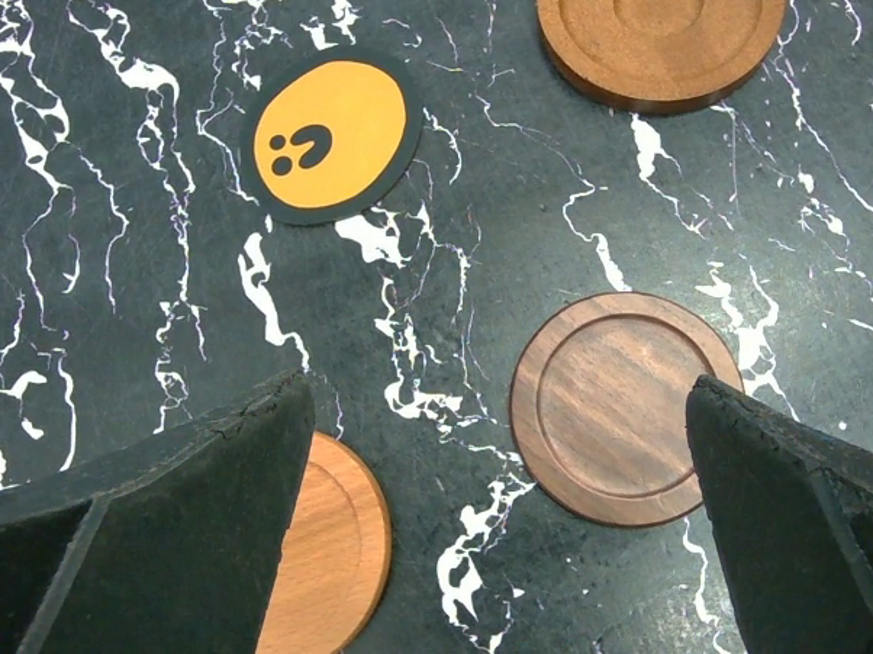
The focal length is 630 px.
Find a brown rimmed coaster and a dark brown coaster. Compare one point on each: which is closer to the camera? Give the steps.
Brown rimmed coaster: pixel (615, 357), depth ≈ 24.4 cm
Dark brown coaster: pixel (657, 26), depth ≈ 28.1 cm
Depths: 24.4 < 28.1
Answer: brown rimmed coaster
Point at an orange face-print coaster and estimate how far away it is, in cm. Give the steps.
Location: (332, 128)
Opposite edges: (253, 189), (412, 83)
Span in pixels = √((412 − 253)² + (189 − 83)²) = 191 px
Actual span ≈ 8.6 cm
Depth = focal length × actual span ÷ span in pixels = 630 × 8.6 ÷ 191 = 28.4 cm
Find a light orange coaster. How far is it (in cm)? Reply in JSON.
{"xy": [337, 538], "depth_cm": 23.4}
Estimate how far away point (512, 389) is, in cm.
24.3
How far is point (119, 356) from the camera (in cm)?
26.5
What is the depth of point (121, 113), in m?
0.295
